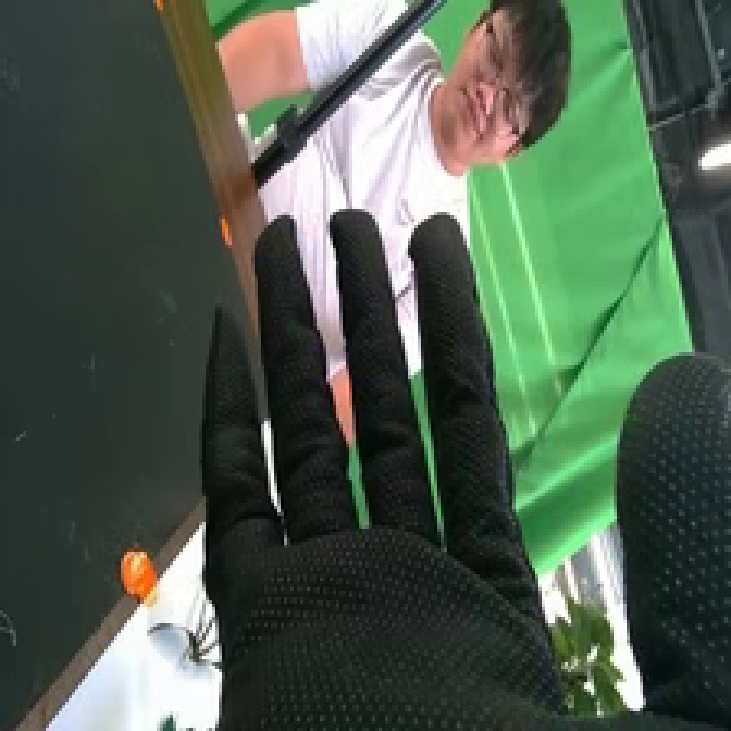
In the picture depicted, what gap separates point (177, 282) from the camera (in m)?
0.283

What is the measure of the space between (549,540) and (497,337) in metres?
0.468

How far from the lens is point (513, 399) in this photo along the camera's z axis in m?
1.344

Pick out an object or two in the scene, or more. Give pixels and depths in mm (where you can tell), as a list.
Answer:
- small sprig [171, 722]
- mat [99, 295]: 211 mm

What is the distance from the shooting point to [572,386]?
51.46 inches

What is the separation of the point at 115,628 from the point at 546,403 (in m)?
1.382

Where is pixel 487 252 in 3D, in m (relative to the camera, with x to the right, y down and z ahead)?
(0.428, -0.223, 1.329)

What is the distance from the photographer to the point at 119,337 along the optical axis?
0.712 ft

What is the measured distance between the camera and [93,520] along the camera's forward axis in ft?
0.578

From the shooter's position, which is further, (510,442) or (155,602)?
(510,442)

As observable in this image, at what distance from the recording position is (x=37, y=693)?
140 mm

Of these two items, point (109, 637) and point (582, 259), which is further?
point (582, 259)

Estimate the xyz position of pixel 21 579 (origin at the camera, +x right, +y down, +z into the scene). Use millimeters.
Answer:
(-136, 48, 144)

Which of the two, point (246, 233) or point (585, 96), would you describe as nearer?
point (246, 233)

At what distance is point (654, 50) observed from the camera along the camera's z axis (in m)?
2.032

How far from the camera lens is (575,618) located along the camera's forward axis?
7.561ft

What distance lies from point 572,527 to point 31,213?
153.6cm

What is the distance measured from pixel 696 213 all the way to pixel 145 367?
8.853 ft
